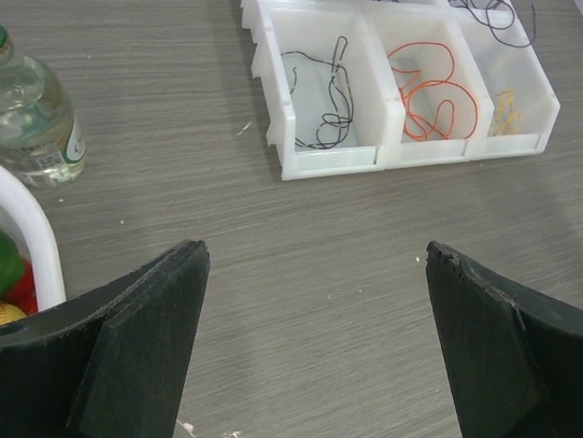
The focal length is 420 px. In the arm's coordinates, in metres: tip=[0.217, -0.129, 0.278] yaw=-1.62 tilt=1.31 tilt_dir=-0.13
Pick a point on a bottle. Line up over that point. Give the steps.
Bottle: pixel (29, 127)
Where the gripper would land: (230, 336)
Error right in the picture ≈ -0.162 m
Error up in the picture ≈ 0.122 m
Picture right, in the arm's axes = (cos(yaw), sin(yaw)) = (cos(-1.62), sin(-1.62)) = (-0.049, -0.999)
Picture up, in the arm's axes = (-sin(yaw), cos(yaw)) = (0.999, -0.049)
Move = error right * picture right + error up * picture up = -0.162 * (-0.049, -0.999) + 0.122 * (0.999, -0.049) = (0.130, 0.156) m
Goal = tip + move = (0.217, -0.129) + (0.130, 0.156) = (0.347, 0.027) m
Distance to move = sqrt(0.130^2 + 0.156^2) = 0.203 m
Lined up before moving (within 0.02 m)? 0.203 >= 0.02, so no
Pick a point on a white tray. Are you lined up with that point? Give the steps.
White tray: pixel (304, 20)
Where the gripper would land: (230, 336)
Error right in the picture ≈ 0.043 m
Error up in the picture ≈ 0.327 m
Picture right, in the arm's axes = (cos(yaw), sin(yaw)) = (cos(-1.62), sin(-1.62)) = (-0.049, -0.999)
Picture up, in the arm's axes = (-sin(yaw), cos(yaw)) = (0.999, -0.049)
Move = error right * picture right + error up * picture up = 0.043 * (-0.049, -0.999) + 0.327 * (0.999, -0.049) = (0.325, -0.059) m
Goal = tip + move = (0.217, -0.129) + (0.325, -0.059) = (0.542, -0.188) m
Distance to move = sqrt(0.325^2 + (-0.059)^2) = 0.330 m
Lined up (within 0.02 m)? 0.330 >= 0.02, so no
